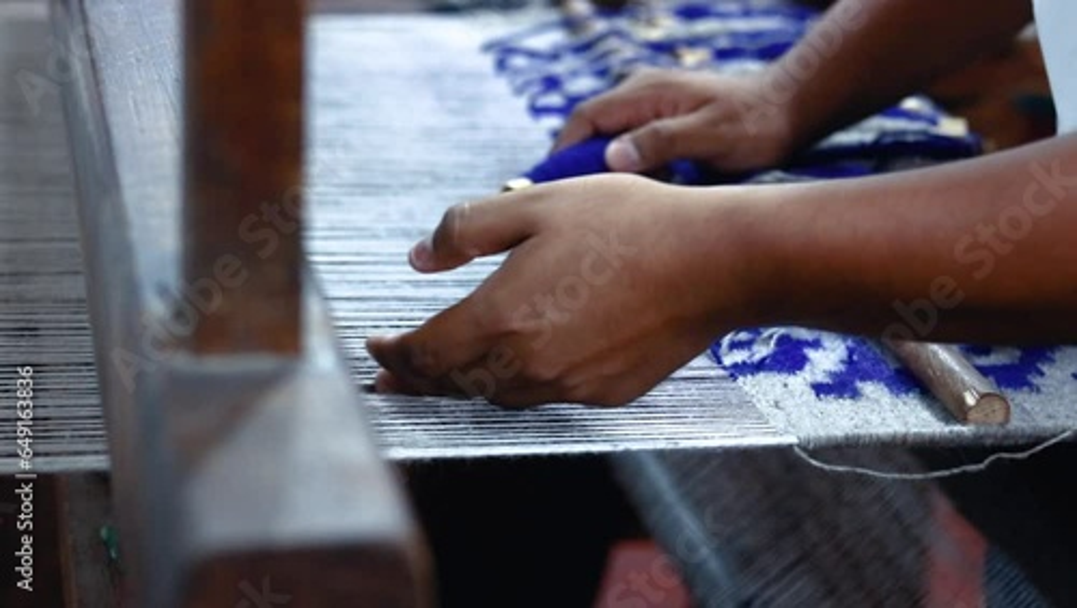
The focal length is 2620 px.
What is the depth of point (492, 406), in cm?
119.5
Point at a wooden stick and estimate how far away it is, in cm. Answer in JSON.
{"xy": [953, 382], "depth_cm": 123.7}
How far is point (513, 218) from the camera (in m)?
1.180
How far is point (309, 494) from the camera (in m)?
0.870
